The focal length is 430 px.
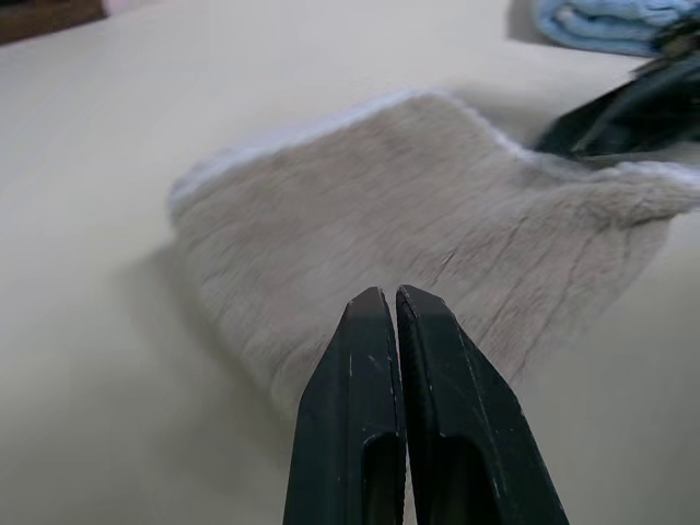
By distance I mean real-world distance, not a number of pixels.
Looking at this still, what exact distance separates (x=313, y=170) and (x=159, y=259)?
73mm

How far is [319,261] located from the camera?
15.4 centimetres

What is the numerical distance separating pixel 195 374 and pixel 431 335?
0.310ft

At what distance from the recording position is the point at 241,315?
137 millimetres

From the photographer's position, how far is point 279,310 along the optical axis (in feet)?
0.45

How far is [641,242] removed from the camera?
0.454 ft

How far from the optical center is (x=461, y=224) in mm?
168

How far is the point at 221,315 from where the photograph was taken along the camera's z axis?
13.9cm

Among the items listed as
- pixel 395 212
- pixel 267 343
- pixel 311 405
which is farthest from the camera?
pixel 395 212

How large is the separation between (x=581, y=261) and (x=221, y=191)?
0.418 ft

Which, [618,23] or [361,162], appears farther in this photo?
[618,23]

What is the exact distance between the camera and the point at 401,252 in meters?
0.16

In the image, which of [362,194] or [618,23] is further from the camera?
[618,23]

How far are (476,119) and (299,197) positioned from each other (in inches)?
4.22

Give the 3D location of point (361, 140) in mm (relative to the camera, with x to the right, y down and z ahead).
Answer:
(5, -55, 191)

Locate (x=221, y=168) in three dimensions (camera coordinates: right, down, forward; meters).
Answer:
(-0.049, -0.036, 0.163)

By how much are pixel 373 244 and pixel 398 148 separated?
58 mm

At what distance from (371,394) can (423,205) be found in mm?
126

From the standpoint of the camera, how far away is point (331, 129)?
18.9 cm

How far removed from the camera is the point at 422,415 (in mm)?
64

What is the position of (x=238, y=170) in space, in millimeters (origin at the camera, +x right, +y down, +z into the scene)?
(-42, -36, 164)

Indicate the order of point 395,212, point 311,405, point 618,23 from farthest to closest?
1. point 618,23
2. point 395,212
3. point 311,405

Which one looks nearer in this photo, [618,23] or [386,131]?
[386,131]
